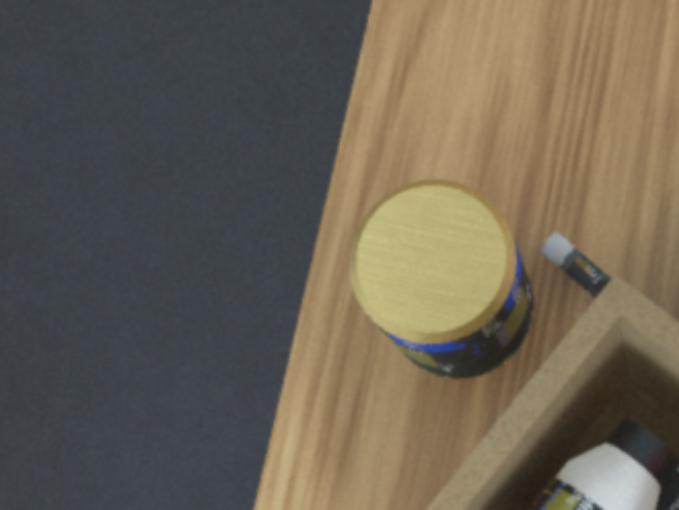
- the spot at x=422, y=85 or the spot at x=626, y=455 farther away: spot at x=422, y=85
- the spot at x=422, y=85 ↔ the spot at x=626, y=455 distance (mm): 272
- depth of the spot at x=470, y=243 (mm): 699
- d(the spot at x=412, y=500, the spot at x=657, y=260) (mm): 170
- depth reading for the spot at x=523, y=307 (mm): 750
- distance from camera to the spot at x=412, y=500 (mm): 788
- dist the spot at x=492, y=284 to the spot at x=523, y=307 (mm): 62
